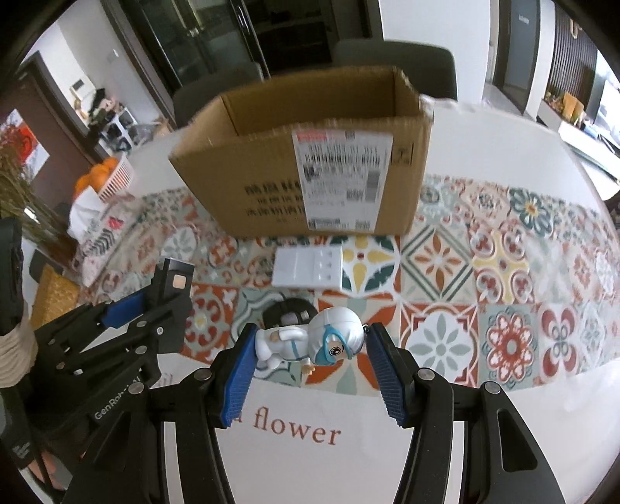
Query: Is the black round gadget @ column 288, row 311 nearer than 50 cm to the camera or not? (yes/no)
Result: Yes
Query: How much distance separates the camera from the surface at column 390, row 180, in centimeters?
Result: 18.8 cm
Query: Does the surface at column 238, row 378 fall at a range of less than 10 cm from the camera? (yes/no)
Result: Yes
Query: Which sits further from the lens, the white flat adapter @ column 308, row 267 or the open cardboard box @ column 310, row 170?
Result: The white flat adapter
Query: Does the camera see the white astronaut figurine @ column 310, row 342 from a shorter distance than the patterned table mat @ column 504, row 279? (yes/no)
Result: Yes
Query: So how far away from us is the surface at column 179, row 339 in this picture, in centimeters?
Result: 15.3 cm
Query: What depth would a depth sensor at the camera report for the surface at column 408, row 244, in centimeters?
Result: 26.3 cm
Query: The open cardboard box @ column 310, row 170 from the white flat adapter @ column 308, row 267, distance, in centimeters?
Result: 10.6 cm
